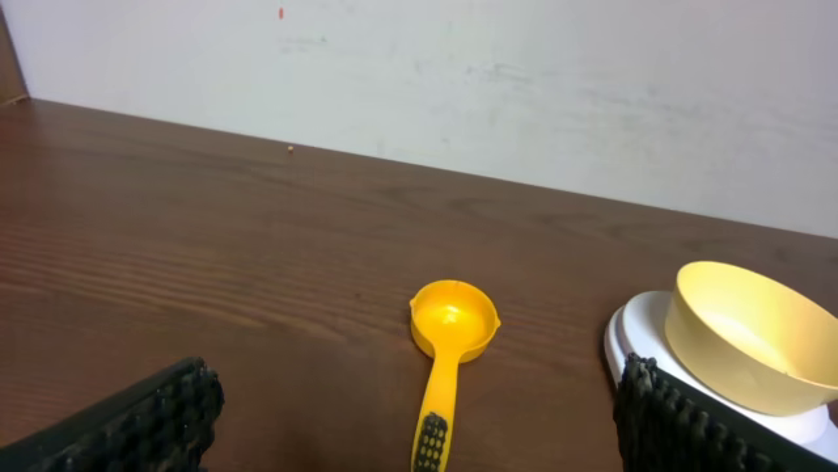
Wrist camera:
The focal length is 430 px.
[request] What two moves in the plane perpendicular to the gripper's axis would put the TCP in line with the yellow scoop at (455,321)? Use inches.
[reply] 1.0 inches to the right, 5.5 inches down
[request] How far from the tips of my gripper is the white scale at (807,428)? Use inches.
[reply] approximately 12.1 inches
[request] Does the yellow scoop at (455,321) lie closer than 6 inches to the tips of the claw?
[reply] no
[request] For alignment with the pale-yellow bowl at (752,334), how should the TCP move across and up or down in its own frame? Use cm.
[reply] 25.7 centimeters to the right, 14.1 centimeters down
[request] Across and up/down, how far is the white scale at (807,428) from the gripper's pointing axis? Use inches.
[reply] 9.5 inches to the right, 6.0 inches down
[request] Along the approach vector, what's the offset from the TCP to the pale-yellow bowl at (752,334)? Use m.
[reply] approximately 0.190 meters
